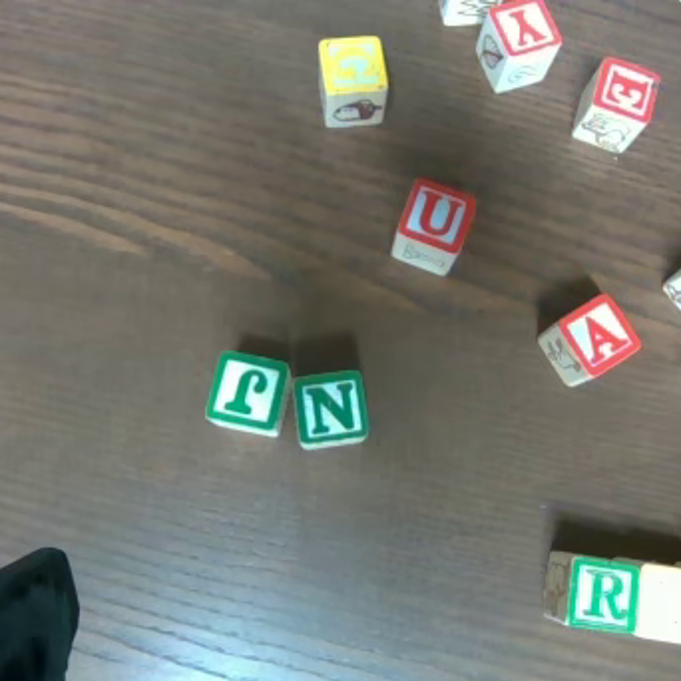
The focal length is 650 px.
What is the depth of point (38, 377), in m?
0.296
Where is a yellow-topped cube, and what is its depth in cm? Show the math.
Position in the image: (351, 70)
Endpoints: (320, 83), (386, 80)
Span in the image = √((386 − 320)² + (83 − 80)²) = 66 px
Physical span ≈ 3.1 cm
Distance = focal length × physical span / span in the image = 650 × 3.1 / 66 = 30.5 cm
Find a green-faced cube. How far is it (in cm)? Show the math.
Position in the image: (249, 381)
Endpoints: (241, 428), (257, 356)
Span in the image = √((257 − 241)² + (428 − 356)²) = 74 px
Physical span ≈ 3.1 cm
Distance = focal length × physical span / span in the image = 650 × 3.1 / 74 = 27.2 cm
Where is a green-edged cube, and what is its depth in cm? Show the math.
Position in the image: (590, 584)
Endpoints: (546, 586), (637, 601)
Span in the image = √((637 − 546)² + (601 − 586)²) = 92 px
Physical span ≈ 3.8 cm
Distance = focal length × physical span / span in the image = 650 × 3.8 / 92 = 26.8 cm
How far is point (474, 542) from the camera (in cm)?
29.8
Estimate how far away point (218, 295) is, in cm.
31.0
